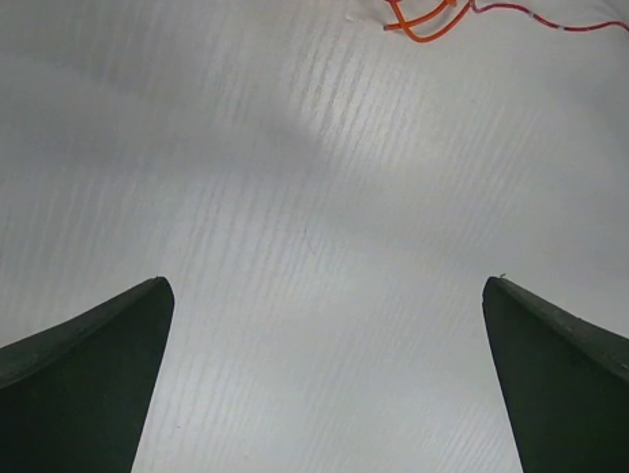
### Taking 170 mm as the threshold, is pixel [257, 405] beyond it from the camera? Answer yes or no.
yes

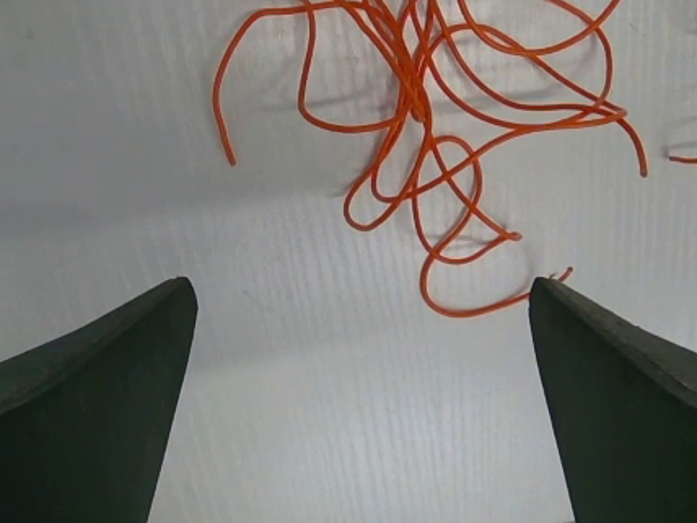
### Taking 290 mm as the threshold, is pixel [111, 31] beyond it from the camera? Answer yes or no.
no

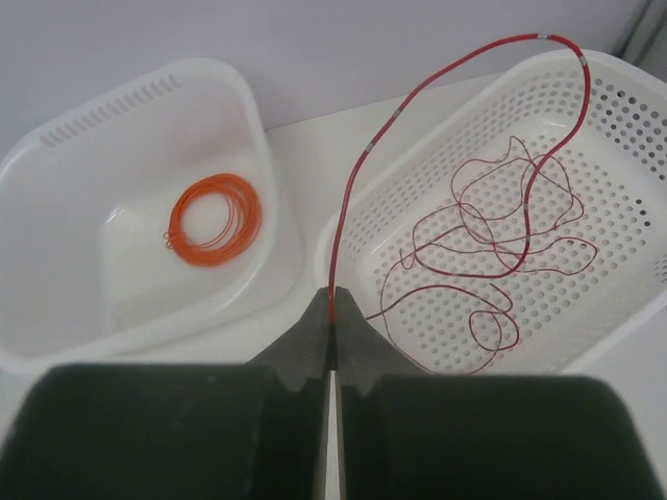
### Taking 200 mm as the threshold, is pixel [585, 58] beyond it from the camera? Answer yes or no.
yes

